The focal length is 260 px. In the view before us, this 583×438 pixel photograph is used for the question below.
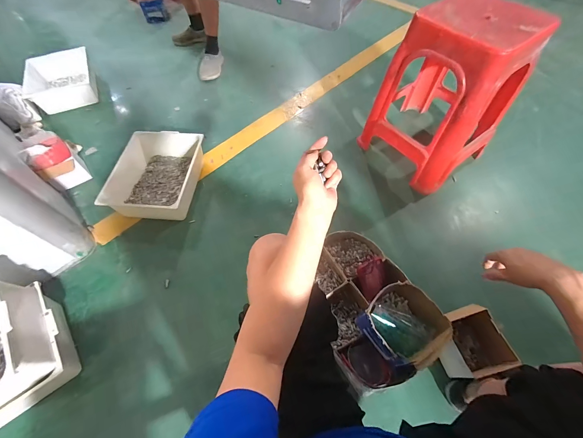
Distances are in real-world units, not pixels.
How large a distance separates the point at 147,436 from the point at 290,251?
0.647 metres

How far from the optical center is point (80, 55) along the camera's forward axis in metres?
1.348

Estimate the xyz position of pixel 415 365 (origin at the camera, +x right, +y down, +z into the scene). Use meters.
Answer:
(0.248, 0.292, 0.527)

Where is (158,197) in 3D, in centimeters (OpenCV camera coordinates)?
(-50.8, -8.4, 101.1)

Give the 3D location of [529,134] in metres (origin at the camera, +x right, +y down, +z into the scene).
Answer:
(1.055, -0.375, 1.170)

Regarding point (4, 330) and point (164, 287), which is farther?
point (164, 287)

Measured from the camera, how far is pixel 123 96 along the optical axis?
4.648ft

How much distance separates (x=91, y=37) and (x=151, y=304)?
174.6 cm

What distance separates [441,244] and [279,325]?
35.14 inches

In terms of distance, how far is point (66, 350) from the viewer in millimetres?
716

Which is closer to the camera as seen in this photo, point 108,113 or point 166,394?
point 166,394

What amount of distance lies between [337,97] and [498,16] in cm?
65.1

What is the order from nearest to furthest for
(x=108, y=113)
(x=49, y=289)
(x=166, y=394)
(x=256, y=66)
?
(x=166, y=394) < (x=49, y=289) < (x=108, y=113) < (x=256, y=66)

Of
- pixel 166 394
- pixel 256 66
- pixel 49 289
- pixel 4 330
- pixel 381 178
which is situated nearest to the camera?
pixel 4 330

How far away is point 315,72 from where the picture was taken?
1500 mm

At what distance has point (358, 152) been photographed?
1090 millimetres

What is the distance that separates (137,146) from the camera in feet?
3.455

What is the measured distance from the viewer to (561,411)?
0.362m

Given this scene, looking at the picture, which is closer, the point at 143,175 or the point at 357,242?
the point at 357,242

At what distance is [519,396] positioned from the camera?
1.309 feet

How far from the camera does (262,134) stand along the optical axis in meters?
1.179

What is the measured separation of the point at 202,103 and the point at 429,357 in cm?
137.5

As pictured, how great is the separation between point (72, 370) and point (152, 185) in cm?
62.9
